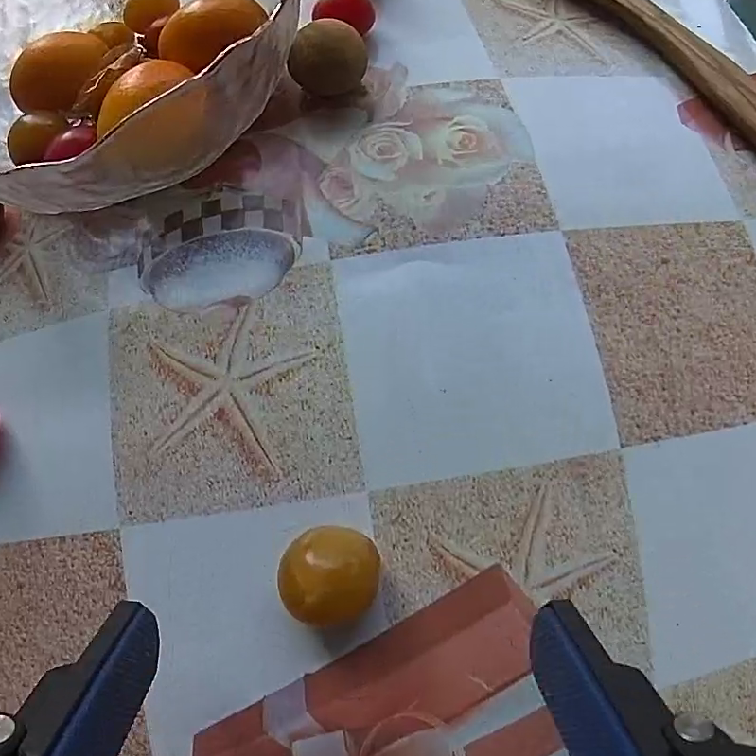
Query: Based on the photo, is the yellow-green tomato located at (327,570) too wide to grip with fingers that open to 1 cm? Return JSON.
Result: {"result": true}
Query: When the yellow-green tomato located at (327,570) is moved to the small red tomato located at (348,6), is the motion up or down in the image? Return JSON.
Result: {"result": "up"}
